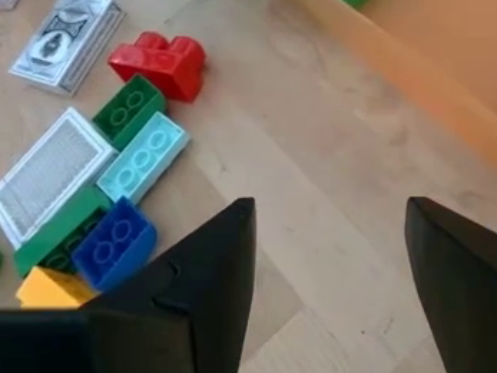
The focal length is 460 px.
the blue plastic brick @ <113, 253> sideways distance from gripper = left 11.2 centimeters
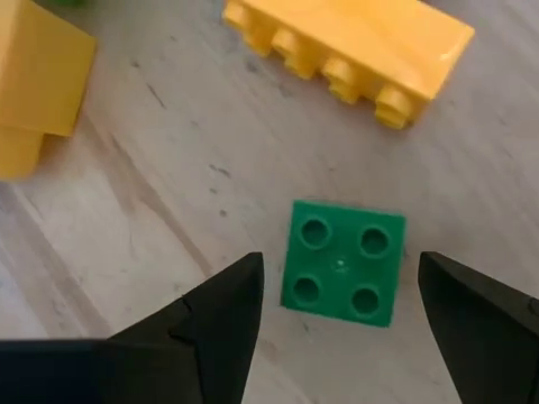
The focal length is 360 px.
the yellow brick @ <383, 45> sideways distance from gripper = right 0.8 centimeters
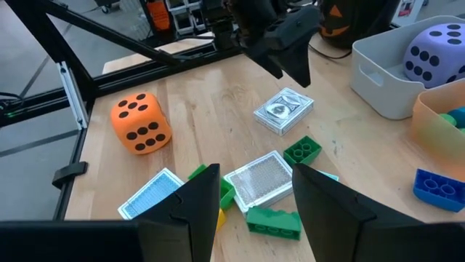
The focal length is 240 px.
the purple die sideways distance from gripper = right 30.5 centimeters
